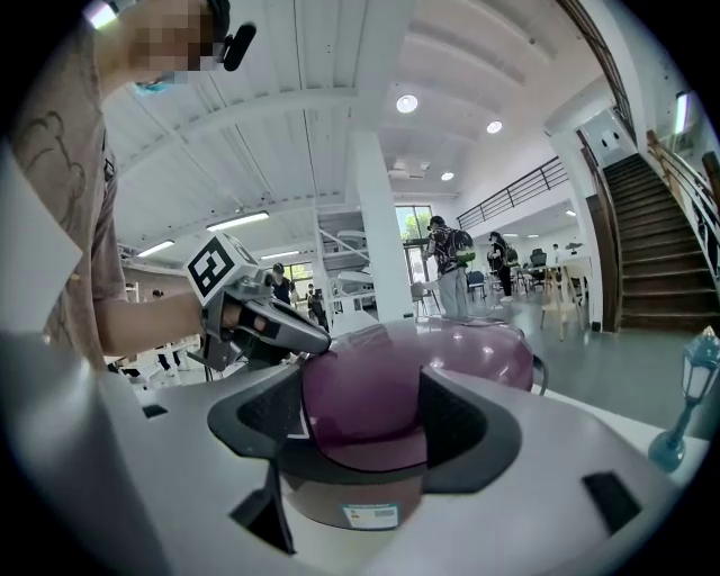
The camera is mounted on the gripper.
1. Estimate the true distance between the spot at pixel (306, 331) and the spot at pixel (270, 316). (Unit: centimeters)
That's roughly 4.2 centimeters.
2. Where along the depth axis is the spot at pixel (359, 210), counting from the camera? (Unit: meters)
Somewhere near 1.658 meters.
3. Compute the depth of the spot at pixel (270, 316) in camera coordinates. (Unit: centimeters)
The depth is 16.8 centimeters.
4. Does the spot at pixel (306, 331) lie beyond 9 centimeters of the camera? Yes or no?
yes
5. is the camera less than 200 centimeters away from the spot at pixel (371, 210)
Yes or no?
yes
